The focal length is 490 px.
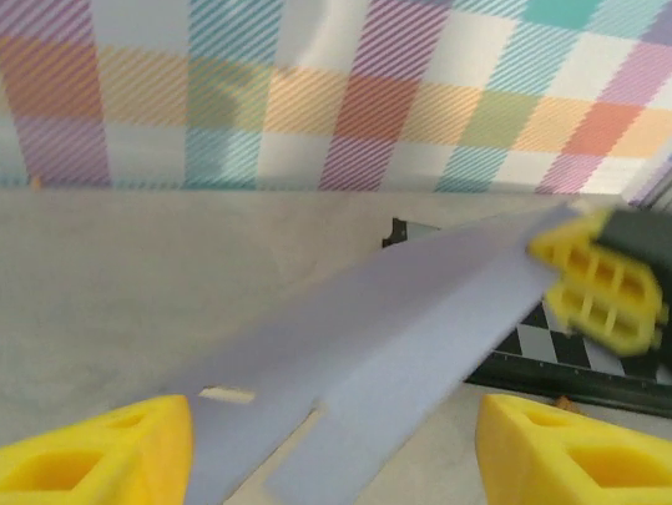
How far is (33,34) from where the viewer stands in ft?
1.45

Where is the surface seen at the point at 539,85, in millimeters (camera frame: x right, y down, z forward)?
(257, -211, 612)

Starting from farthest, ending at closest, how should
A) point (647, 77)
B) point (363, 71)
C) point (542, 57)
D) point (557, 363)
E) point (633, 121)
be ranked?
1. point (633, 121)
2. point (647, 77)
3. point (542, 57)
4. point (363, 71)
5. point (557, 363)

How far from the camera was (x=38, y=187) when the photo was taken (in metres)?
0.56

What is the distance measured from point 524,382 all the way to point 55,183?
573mm

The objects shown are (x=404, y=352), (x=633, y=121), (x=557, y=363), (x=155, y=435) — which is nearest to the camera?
(x=155, y=435)

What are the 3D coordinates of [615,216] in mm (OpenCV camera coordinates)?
(118, -15, 207)

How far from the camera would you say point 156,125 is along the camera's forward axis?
542 millimetres

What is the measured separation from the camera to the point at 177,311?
489 millimetres

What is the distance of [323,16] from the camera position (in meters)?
0.49

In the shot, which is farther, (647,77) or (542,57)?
(647,77)

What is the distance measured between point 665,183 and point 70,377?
0.91 metres

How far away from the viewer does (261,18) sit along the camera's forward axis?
47.5 centimetres

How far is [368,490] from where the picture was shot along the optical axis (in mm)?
424

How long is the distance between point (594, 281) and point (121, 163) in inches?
20.72

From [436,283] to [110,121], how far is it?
0.45 metres

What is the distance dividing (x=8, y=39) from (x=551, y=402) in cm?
64.7

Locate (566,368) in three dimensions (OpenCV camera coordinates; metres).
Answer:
(0.239, 0.120, 0.510)

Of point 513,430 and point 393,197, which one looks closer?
point 513,430

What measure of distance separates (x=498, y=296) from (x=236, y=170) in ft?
1.53

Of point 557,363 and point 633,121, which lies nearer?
point 557,363

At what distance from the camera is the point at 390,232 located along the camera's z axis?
635 millimetres

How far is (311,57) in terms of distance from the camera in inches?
20.45
